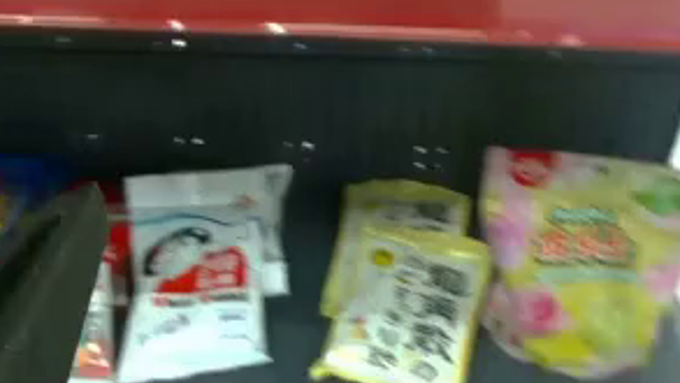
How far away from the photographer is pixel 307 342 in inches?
28.25

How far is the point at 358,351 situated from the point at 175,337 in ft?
0.555

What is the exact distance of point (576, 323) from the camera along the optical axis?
657 millimetres

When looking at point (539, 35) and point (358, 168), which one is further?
point (358, 168)

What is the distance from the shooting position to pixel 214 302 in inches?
28.11

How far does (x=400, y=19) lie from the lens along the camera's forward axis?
38.1 centimetres

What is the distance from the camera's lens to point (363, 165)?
86.4cm

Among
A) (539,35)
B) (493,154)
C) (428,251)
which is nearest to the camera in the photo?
(539,35)

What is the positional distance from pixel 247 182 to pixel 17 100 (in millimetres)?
281

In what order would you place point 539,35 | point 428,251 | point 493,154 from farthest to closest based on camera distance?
point 428,251 → point 493,154 → point 539,35

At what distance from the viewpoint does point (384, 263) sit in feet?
2.504

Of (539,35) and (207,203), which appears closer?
(539,35)

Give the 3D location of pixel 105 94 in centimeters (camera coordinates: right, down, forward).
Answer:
(-25.4, -10.4, 83.5)

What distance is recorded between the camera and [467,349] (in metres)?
0.693

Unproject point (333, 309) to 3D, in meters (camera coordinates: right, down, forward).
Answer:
(-0.006, 0.117, 0.740)

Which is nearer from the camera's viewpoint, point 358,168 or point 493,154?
point 493,154

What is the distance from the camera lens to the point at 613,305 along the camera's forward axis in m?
0.645

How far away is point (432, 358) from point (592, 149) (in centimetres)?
30.5

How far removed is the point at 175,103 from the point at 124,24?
1.455ft

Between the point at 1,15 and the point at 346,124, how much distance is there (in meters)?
0.467

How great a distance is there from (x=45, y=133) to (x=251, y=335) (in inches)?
14.62

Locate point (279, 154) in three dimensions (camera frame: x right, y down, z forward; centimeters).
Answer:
(-6.7, -3.9, 86.6)

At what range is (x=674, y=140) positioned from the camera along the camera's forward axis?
2.604ft
